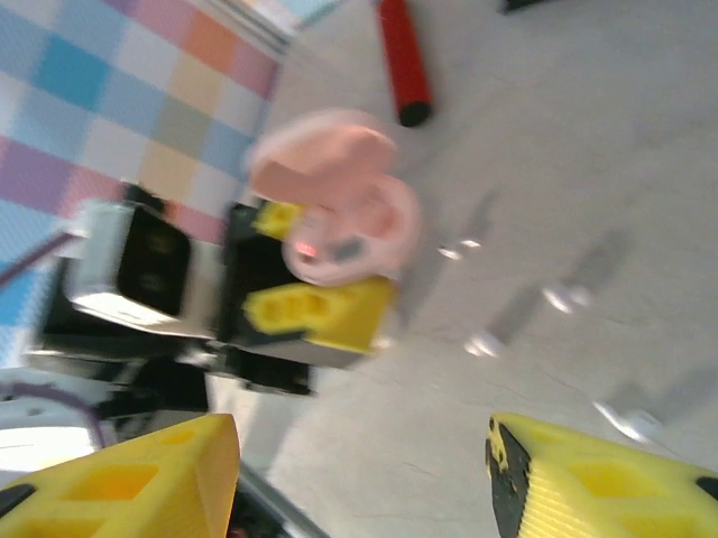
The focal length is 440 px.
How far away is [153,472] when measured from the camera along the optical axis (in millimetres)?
68

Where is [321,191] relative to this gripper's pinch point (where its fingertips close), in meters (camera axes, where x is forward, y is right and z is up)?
(0.086, -0.015, 0.067)

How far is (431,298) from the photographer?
39.6 cm

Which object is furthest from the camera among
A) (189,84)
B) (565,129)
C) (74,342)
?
(189,84)

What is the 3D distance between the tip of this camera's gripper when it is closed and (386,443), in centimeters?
31.8

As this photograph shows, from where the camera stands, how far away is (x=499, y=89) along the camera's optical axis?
406 mm

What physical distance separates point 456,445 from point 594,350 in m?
0.12

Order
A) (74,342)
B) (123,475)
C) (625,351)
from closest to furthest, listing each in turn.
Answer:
1. (123,475)
2. (74,342)
3. (625,351)

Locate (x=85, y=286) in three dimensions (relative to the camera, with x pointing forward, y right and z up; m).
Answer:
(0.168, -0.103, -0.006)

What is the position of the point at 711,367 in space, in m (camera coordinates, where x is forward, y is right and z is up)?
(0.236, 0.194, -0.052)

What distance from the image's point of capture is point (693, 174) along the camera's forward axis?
10.57 inches

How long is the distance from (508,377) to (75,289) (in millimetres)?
277

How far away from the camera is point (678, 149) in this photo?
0.915 feet

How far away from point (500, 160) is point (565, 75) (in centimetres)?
8.2

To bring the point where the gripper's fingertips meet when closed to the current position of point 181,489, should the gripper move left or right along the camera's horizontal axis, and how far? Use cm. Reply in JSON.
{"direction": "left", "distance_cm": 2.8}

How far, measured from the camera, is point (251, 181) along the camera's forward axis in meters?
0.17

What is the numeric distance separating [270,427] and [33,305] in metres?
0.42

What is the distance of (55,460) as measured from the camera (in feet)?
0.94

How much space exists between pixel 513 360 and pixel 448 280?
0.09 meters

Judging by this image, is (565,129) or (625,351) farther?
(565,129)

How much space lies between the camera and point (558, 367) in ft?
0.97

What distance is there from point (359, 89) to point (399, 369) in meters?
0.39

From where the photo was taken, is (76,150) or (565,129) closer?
(565,129)

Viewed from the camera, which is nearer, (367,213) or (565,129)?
(367,213)

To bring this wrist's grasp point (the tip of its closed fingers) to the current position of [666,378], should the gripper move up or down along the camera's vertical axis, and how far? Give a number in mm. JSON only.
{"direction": "down", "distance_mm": 27}

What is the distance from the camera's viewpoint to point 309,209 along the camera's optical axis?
18.2 centimetres

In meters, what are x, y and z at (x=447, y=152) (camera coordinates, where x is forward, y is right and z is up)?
(0.433, 0.092, 0.116)
